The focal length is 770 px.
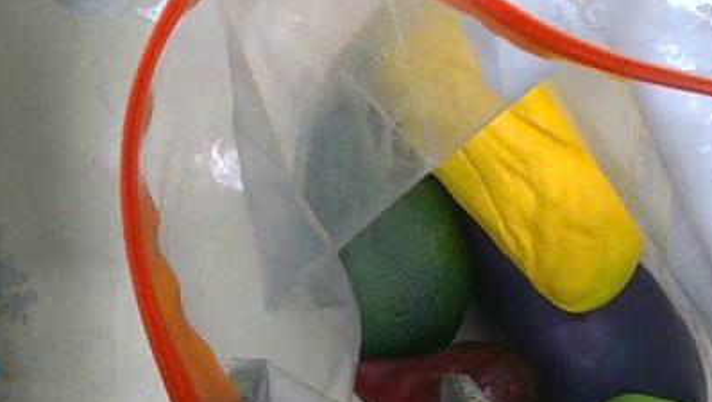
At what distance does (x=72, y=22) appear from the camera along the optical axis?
324 millimetres

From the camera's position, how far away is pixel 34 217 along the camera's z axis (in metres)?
0.328

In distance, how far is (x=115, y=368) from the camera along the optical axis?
0.330 meters

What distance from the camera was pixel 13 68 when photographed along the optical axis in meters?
0.325

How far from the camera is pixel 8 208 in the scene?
1.075 ft

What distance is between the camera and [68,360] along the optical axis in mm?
331

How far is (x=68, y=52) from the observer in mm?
324

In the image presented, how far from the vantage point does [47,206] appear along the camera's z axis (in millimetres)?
327

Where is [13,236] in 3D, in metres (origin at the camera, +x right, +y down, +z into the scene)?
(-0.143, 0.016, 0.328)

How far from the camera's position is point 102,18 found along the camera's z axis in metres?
0.324
